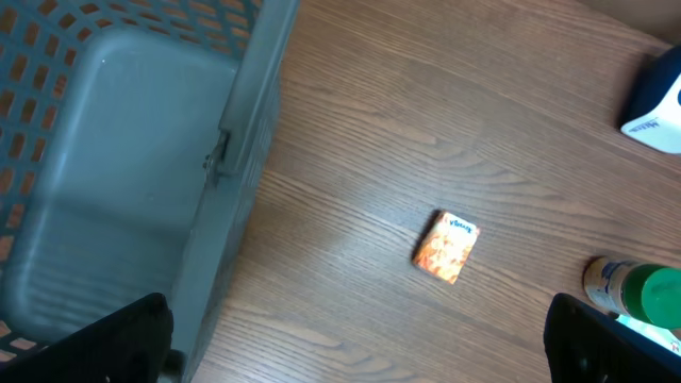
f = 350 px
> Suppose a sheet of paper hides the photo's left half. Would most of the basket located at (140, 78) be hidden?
yes
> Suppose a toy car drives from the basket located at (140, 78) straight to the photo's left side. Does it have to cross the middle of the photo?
no
